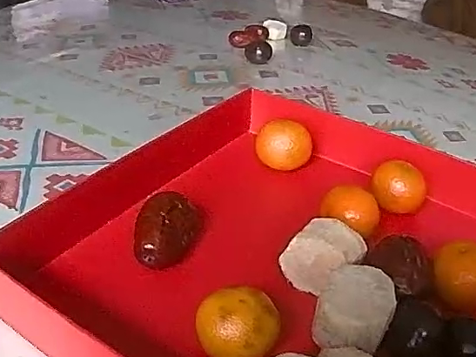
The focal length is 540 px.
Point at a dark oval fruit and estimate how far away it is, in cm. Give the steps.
Position in the image: (169, 225)
Edges: (138, 212), (190, 249)
Apparent span = sqrt((190 - 138)^2 + (249 - 212)^2) = 64 px
Actual span ≈ 3.1 cm
Depth = focal length * actual span / apparent span = 540 * 3.1 / 64 = 26.2 cm
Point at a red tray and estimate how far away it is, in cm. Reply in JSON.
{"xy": [63, 276], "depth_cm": 25.6}
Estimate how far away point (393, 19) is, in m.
0.732
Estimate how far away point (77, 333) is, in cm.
18.6
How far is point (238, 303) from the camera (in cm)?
20.5
